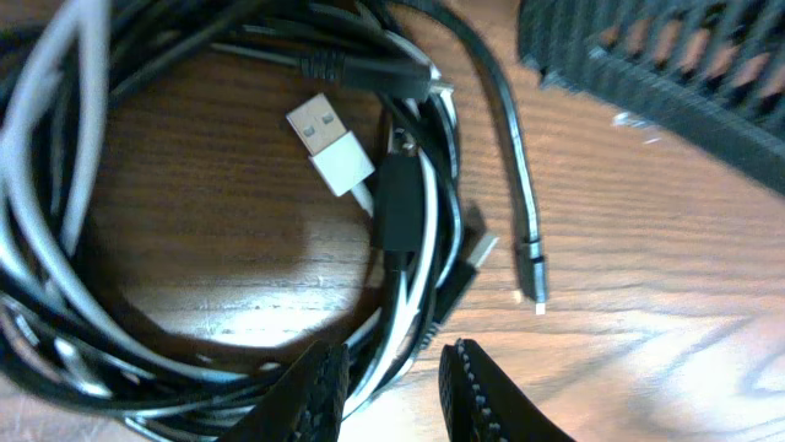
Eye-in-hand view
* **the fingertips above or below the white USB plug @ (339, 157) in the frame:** below
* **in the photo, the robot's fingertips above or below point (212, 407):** above
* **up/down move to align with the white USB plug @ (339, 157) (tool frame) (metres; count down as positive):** -0.039
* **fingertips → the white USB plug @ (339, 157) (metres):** 0.057
